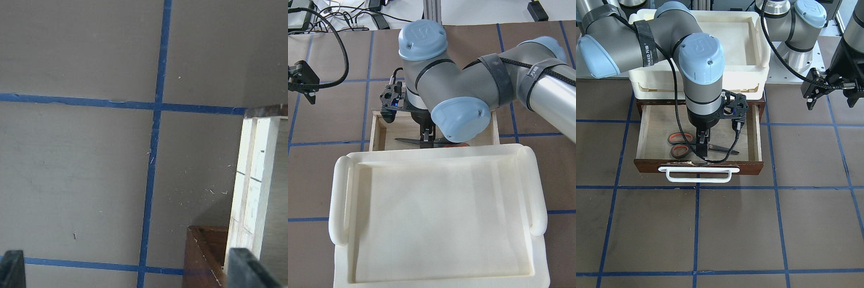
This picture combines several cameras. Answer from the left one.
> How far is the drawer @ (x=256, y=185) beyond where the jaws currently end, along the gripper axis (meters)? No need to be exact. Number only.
0.15
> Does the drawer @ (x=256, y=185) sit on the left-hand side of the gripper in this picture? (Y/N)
N
